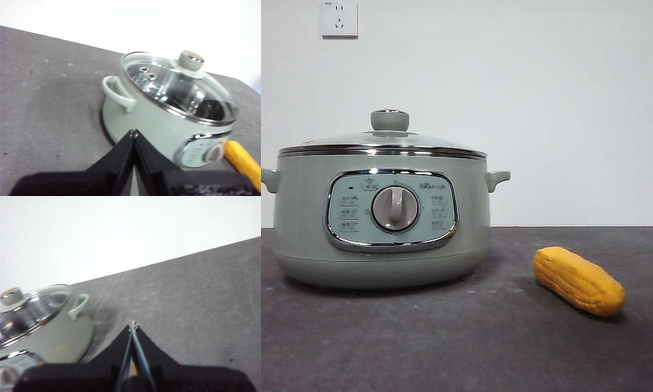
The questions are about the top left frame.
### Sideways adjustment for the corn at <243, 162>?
24.3cm to the right.

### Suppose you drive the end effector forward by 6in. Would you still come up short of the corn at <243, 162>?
yes

